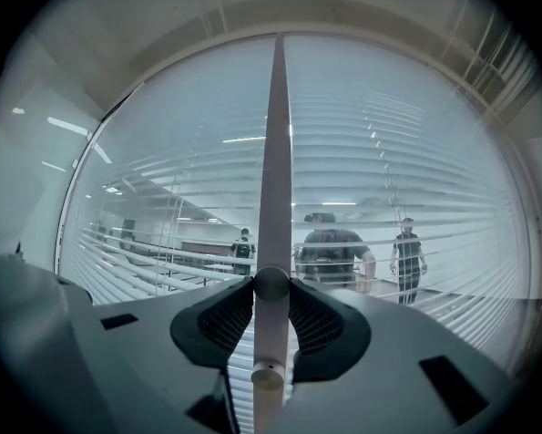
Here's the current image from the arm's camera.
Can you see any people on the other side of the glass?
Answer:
Yes, there are people visible beyond the glass.
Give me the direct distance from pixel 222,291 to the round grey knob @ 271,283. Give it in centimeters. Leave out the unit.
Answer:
4.8
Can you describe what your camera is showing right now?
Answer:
Through a fisheye view, my two dark gripper fingers are at a vertical bar with round knobs, in front of a large window with horizontal blinds and a few people in the room beyond.
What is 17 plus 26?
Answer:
17 plus 26 is 43.
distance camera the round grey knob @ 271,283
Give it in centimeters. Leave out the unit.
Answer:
11.8
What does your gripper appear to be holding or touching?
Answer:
A round knob on a vertical bar.
